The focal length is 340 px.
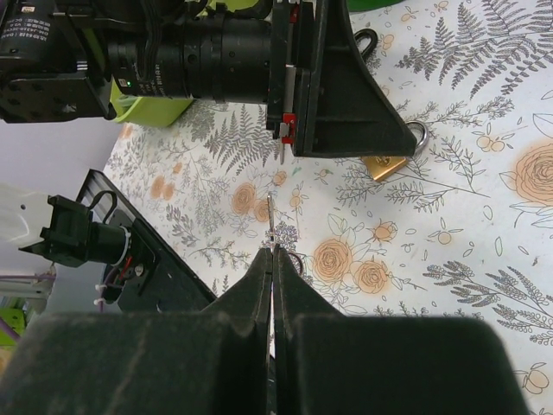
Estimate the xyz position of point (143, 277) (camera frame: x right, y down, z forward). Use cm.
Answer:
(-19.9, 9.8, 50.3)

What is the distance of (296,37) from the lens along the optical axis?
20.2 centimetres

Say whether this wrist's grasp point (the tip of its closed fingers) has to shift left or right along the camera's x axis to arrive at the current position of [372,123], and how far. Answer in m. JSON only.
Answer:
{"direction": "right", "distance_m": 0.062}

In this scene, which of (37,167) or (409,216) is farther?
(37,167)

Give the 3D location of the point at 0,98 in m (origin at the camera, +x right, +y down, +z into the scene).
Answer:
(-0.179, -0.073, 0.218)

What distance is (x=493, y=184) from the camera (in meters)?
0.24

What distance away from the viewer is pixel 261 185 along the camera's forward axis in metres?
0.39

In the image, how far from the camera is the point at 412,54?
309 millimetres

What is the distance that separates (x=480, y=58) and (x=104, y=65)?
0.924ft

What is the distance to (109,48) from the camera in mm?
215

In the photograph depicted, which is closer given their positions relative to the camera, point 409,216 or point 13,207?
point 409,216

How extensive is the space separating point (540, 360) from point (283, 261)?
18.4 centimetres

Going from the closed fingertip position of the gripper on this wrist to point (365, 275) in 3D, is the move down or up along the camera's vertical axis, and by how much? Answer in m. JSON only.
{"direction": "down", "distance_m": 0.034}

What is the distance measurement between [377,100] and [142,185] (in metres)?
0.49

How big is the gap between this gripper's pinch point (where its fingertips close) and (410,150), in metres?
0.13

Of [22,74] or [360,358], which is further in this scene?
[22,74]

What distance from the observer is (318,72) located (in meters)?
0.18

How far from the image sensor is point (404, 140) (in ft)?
0.72

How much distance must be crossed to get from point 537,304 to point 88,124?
81.2cm

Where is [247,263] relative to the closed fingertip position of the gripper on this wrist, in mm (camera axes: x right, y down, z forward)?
(-31, 38, 227)

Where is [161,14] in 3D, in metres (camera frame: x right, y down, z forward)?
(-0.066, -0.113, 0.192)

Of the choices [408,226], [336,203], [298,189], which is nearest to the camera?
[408,226]

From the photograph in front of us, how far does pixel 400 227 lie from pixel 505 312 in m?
0.09

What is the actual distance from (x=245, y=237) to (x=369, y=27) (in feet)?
0.85

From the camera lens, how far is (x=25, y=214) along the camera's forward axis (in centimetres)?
41.9

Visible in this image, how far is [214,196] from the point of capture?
1.468 ft

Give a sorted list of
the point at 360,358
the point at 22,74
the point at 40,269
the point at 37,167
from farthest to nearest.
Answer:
the point at 40,269 → the point at 37,167 → the point at 22,74 → the point at 360,358
